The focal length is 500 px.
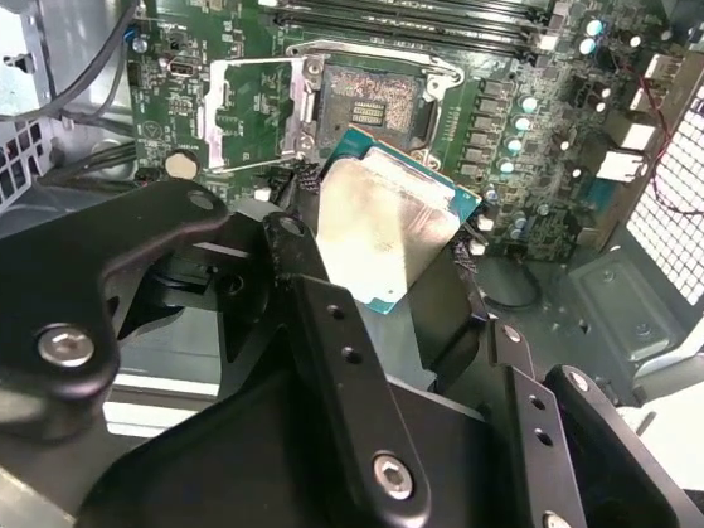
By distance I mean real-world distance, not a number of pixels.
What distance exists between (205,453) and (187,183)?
6.3cm

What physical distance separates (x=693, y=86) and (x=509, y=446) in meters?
0.26

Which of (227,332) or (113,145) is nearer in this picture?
(227,332)

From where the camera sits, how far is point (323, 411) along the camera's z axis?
0.226 feet

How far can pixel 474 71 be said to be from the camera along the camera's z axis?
0.29 metres

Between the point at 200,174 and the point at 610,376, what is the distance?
0.27m

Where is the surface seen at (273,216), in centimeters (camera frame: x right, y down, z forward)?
(-1.8, -1.1, 11.5)

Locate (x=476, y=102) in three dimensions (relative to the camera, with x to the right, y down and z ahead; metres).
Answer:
(0.074, -0.096, 0.297)

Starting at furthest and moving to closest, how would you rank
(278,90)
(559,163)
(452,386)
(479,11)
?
(559,163), (278,90), (479,11), (452,386)

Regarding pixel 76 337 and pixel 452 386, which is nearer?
pixel 76 337

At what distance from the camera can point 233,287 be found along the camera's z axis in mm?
108

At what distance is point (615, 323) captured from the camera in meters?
0.27

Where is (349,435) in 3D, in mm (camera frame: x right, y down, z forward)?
(0, 22, 64)

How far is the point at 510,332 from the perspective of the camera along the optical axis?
0.394 feet

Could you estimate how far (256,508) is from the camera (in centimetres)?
5.8

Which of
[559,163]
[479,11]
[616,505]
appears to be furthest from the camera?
[559,163]

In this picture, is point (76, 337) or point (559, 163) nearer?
point (76, 337)

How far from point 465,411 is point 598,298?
22.9cm

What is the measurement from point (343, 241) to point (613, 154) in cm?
21.3

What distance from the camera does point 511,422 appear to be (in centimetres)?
8.5

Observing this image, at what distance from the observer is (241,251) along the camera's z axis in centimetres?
10.6

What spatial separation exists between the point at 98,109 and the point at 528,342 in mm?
302

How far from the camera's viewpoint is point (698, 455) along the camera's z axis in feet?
0.84
